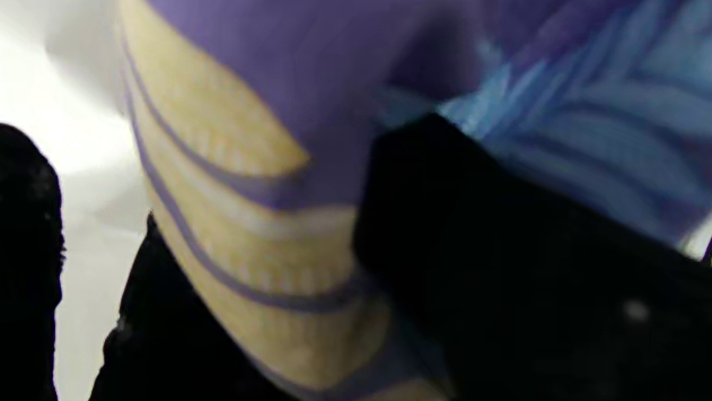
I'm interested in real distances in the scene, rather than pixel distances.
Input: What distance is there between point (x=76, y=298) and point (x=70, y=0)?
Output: 34.1 cm
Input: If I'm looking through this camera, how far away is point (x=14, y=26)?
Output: 51.3 cm
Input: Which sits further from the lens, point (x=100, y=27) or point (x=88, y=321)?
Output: Point (x=88, y=321)
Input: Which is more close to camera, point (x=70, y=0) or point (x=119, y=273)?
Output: Point (x=70, y=0)
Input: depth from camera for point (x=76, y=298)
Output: 68.0 cm
